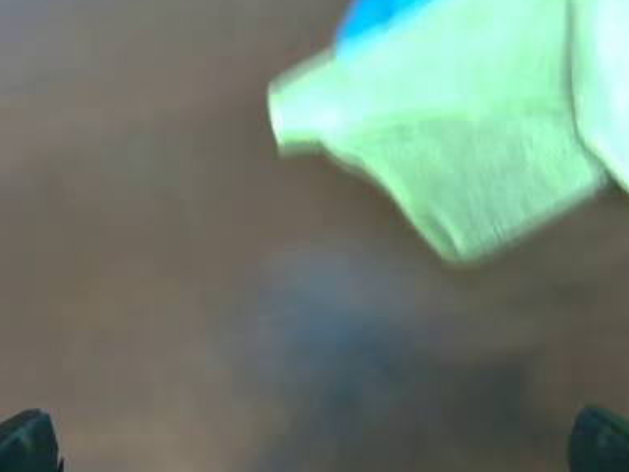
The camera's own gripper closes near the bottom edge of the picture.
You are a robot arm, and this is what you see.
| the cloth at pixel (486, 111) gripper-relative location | Right 8.0 cm / up 3.1 cm / forward 17.1 cm. |
